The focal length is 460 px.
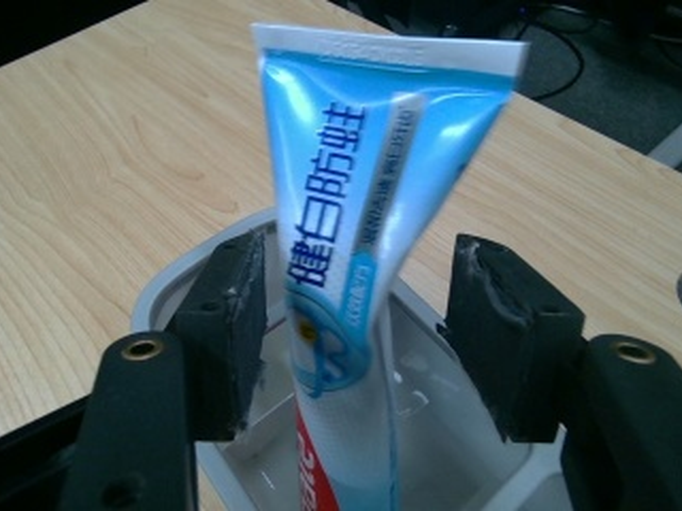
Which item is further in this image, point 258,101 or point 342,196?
point 258,101

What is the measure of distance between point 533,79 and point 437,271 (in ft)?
4.483

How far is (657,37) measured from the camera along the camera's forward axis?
4.998 feet

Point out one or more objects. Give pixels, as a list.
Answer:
- container (171, 299)

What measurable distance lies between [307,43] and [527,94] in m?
1.463

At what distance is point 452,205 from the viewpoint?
31.3cm

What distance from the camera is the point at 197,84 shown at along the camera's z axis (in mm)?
387

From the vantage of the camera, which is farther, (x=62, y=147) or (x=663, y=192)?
(x=62, y=147)

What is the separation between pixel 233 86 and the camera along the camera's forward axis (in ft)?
1.267

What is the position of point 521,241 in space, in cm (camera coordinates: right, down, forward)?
(11.3, -0.9, 29.6)

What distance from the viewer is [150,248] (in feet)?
0.953

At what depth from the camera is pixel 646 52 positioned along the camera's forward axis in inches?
59.37

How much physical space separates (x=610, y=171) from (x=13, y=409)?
1.308 feet

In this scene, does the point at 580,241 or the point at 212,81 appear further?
the point at 212,81

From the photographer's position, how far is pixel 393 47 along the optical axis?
0.310ft

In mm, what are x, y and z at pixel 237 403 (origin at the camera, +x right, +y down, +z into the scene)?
(-18, 25, 78)

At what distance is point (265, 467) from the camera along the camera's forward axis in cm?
22.1

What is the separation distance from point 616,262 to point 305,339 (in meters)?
0.250
